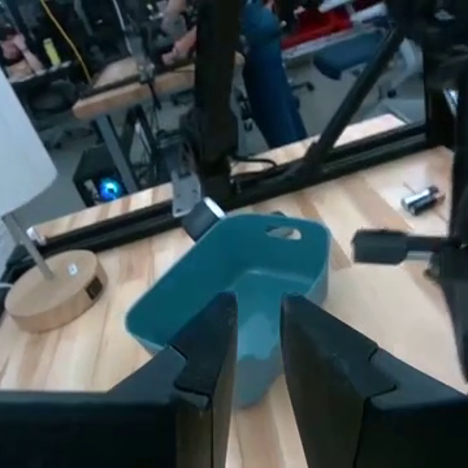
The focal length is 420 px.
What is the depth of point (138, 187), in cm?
220.1
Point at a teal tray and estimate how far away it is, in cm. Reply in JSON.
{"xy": [245, 260], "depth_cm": 51.6}
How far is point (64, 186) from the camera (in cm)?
355.5
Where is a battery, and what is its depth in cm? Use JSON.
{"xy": [423, 200], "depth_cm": 53.1}
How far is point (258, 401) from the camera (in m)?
0.38
